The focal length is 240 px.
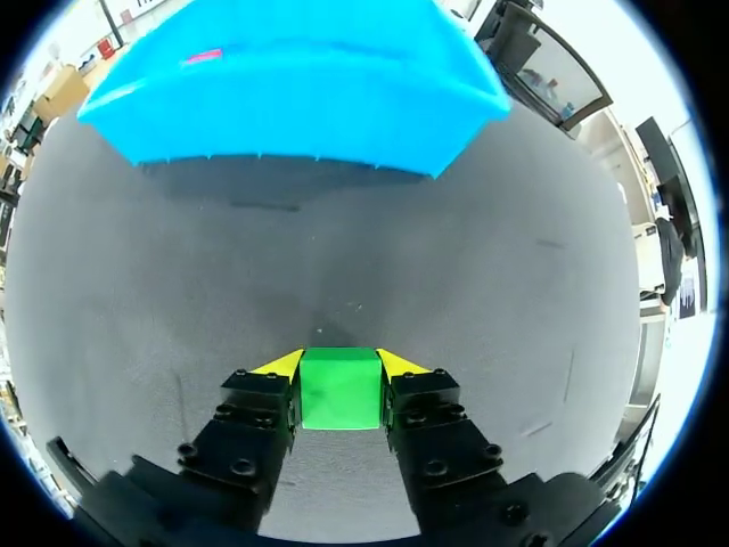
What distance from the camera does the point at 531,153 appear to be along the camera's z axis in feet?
0.51

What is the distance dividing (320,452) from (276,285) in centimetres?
9.2

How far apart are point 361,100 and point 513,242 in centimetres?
12.6

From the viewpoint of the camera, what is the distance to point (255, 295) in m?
0.11

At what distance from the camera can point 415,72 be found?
0.06 metres

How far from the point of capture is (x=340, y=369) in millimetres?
87

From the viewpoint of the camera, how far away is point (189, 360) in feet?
0.32

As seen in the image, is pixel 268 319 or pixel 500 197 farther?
pixel 500 197

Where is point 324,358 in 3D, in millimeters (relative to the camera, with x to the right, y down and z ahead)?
(-11, 36, 90)

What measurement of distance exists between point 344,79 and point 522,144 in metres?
0.18

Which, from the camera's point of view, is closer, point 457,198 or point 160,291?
point 160,291

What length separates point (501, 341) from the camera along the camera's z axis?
0.396ft

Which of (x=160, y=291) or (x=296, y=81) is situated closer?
(x=296, y=81)

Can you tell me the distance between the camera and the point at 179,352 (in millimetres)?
97

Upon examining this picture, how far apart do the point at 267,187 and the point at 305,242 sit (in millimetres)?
37

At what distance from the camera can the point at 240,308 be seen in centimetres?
10.6

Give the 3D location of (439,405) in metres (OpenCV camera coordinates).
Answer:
(0.028, 0.044, 0.064)
